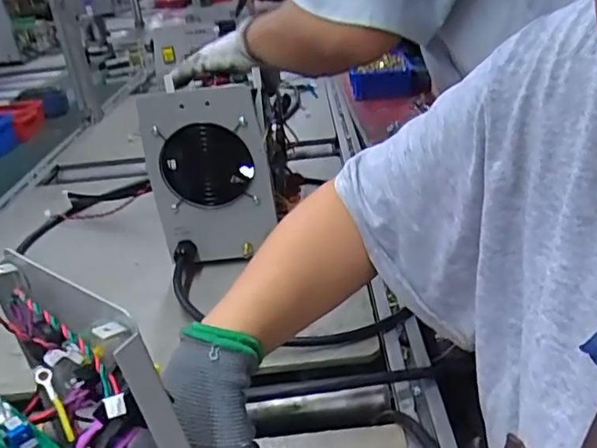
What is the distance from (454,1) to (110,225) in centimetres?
61.9

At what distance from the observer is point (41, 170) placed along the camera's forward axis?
1214 mm

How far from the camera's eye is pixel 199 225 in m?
0.761

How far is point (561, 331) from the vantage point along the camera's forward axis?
27.3 cm

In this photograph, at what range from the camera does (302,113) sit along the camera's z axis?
4.507 feet

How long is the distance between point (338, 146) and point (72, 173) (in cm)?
56.2

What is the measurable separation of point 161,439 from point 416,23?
0.434 m

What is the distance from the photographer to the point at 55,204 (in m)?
1.022

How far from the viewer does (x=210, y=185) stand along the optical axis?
0.733 meters

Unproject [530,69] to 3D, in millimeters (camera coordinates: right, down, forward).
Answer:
(116, -77, 285)

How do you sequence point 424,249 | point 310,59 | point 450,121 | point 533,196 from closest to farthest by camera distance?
point 533,196
point 450,121
point 424,249
point 310,59

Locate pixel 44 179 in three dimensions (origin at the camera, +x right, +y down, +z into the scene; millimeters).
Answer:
(-519, -91, 1218)

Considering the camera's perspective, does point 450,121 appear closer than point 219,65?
Yes

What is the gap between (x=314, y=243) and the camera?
40.2 cm

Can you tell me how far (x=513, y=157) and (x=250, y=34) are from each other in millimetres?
495

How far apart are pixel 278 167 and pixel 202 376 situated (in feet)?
2.418

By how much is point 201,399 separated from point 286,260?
102 mm

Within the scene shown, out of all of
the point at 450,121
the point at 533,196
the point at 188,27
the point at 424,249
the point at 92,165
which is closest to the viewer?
the point at 533,196

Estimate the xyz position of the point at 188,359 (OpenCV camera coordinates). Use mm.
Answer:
(-67, 82, 356)

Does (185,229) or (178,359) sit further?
(185,229)

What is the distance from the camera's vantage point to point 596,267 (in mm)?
261

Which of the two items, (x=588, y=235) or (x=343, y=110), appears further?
(x=343, y=110)

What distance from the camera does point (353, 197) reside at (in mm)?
432
